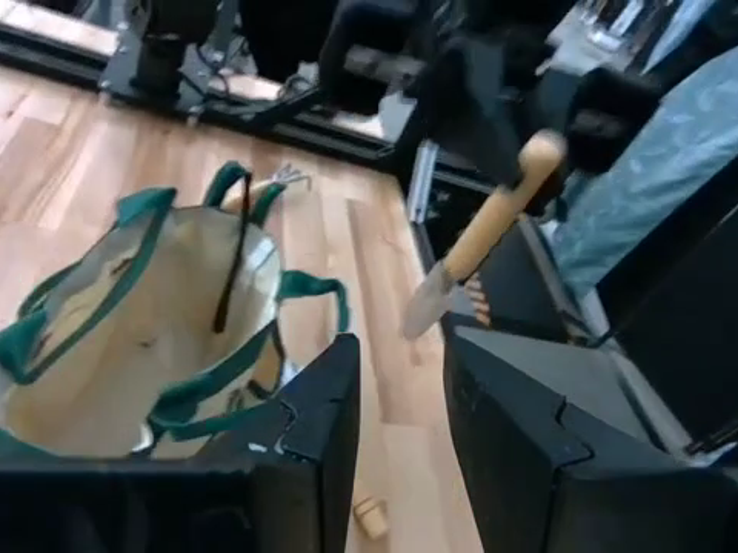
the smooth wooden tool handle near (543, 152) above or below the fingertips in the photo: Above.
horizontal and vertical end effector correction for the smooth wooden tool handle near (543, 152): Right: 74 mm; up: 33 mm.
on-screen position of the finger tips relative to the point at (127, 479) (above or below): Above.
